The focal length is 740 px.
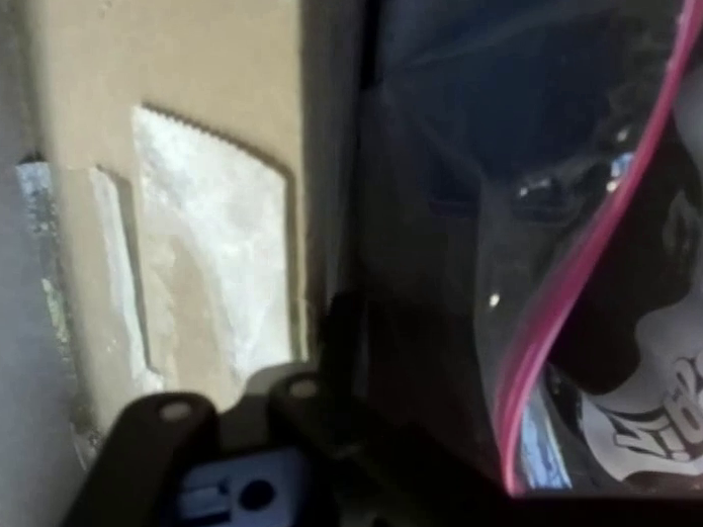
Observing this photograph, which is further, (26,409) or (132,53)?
(26,409)

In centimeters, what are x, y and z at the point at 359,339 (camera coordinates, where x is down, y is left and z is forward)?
(1.4, -0.2, 14.0)

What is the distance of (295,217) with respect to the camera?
13.3cm

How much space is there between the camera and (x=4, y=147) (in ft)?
0.64

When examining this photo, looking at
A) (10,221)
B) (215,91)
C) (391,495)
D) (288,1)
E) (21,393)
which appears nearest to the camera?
(391,495)

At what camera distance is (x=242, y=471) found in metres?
0.11

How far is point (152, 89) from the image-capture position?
0.15m

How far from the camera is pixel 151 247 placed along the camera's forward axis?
0.17 meters

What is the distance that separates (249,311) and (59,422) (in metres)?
0.11

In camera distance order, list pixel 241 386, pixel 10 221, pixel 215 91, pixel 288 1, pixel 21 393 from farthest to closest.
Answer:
pixel 21 393 → pixel 10 221 → pixel 241 386 → pixel 215 91 → pixel 288 1

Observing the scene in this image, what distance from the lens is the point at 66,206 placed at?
7.78 inches

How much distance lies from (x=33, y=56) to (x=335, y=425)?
12.7cm

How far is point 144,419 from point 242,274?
0.04 meters

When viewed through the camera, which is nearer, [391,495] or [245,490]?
[391,495]

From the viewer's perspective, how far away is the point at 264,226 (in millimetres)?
139

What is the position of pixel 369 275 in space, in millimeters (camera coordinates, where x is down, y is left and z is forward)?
(3, -4, 173)

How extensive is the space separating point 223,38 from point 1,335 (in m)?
0.13

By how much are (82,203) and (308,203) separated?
8.3cm

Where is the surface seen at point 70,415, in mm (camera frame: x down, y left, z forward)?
(46, 85, 235)

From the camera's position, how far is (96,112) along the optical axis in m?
0.17

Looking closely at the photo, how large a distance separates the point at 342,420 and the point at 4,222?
13.3 centimetres

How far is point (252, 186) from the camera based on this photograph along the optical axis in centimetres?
13.7

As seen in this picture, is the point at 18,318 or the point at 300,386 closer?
the point at 300,386
